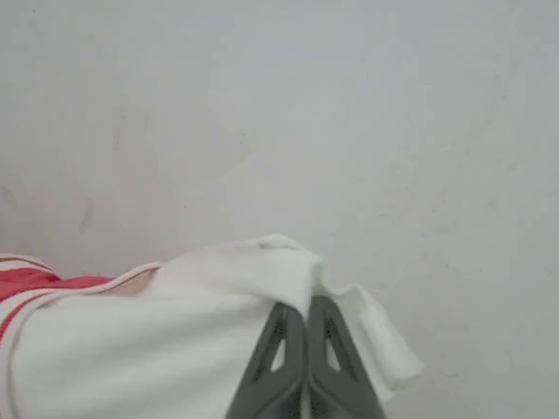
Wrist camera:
At what distance from the camera does the spot at (430, 295) appear? Give it in cm. Answer in a sentence.
The spot at (430, 295) appears at a camera distance of 35.2 cm.
What depth does the camera see the spot at (443, 271) at? Give it in cm. Answer in a sentence.
Relative to the camera, the spot at (443, 271) sits at a depth of 34.5 cm.
How far does the camera sit from the spot at (40, 141)? Give it in cm. Answer in a sentence.
The z-distance from the camera to the spot at (40, 141) is 35.6 cm.
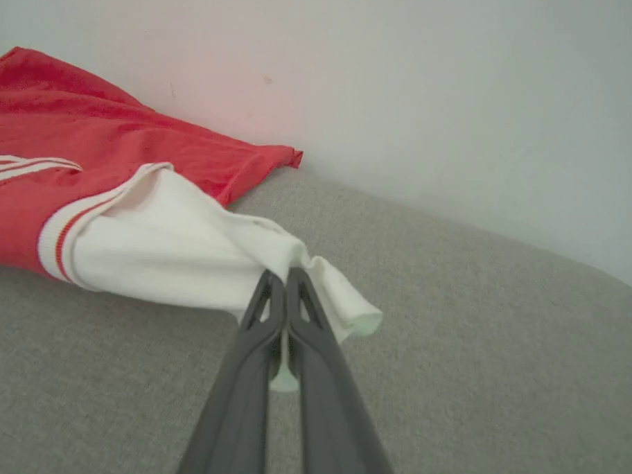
At what distance from the camera does the spot at (118, 66) appear? Give it in cm. Answer in a sentence.
The spot at (118, 66) appears at a camera distance of 40.7 cm.
What depth does the camera see the spot at (319, 155) at? Give it in cm. Answer in a sentence.
Relative to the camera, the spot at (319, 155) sits at a depth of 43.9 cm.
How far does the camera sit from the spot at (488, 314)? Give it in cm. Answer in a sentence.
The z-distance from the camera to the spot at (488, 314) is 26.7 cm.
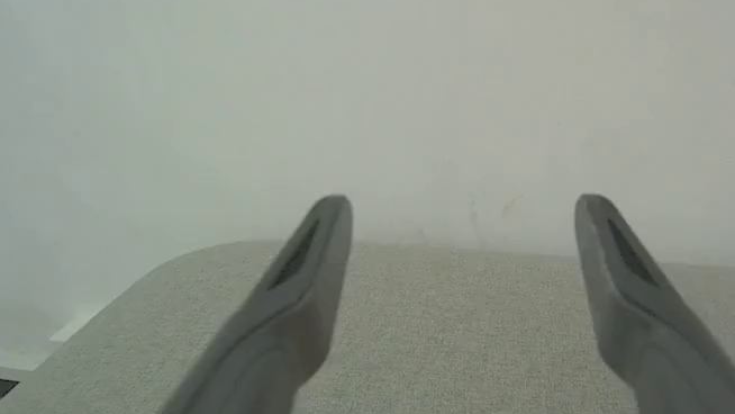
At what distance from the camera does the spot at (347, 348) appear? Give it in cm. Answer in a sentence.
The spot at (347, 348) appears at a camera distance of 35.4 cm.
What depth does the camera see the spot at (35, 23) at? Give it in cm. Answer in a sentence.
Relative to the camera, the spot at (35, 23) sits at a depth of 57.1 cm.
How far does the camera sit from the spot at (528, 345)? Give it in cm. Answer in a sentence.
The z-distance from the camera to the spot at (528, 345) is 33.4 cm.
